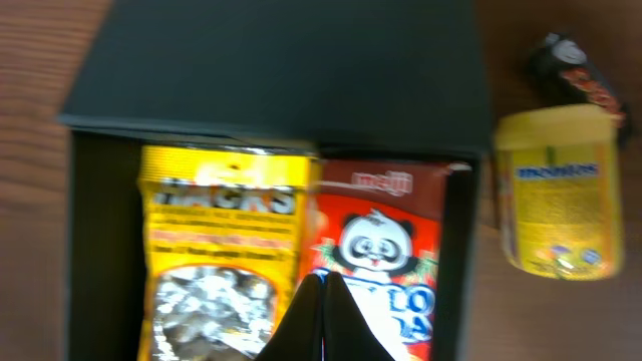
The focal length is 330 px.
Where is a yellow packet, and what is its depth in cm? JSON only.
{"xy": [226, 196], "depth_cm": 21.0}
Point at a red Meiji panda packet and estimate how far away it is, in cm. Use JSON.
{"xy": [373, 242], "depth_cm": 14.9}
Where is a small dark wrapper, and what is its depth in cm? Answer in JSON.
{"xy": [569, 80], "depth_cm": 20.1}
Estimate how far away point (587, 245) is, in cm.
16.6
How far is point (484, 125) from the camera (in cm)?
15.0
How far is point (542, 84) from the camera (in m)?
0.212
